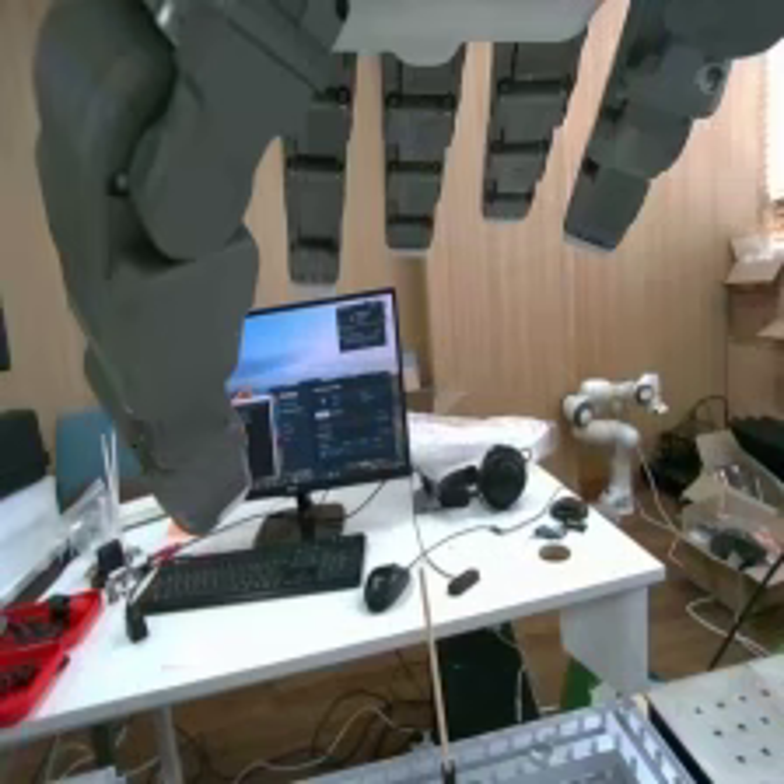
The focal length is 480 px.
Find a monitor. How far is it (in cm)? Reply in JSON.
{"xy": [316, 386], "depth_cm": 108.2}
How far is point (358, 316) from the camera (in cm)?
108.2
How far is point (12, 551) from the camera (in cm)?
109.1
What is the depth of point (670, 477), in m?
2.816
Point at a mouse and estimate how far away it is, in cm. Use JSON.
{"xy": [386, 582], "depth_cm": 82.1}
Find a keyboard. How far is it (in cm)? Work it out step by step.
Location: (264, 572)
Edge pixels: (146, 588), (362, 560)
Apparent span = √((362 - 146)² + (588 - 560)²) = 218 px
Real span ≈ 42.5 cm
Distance from the camera = focal length · real span / apparent span = 480 · 42.5 / 218 = 93.6 cm
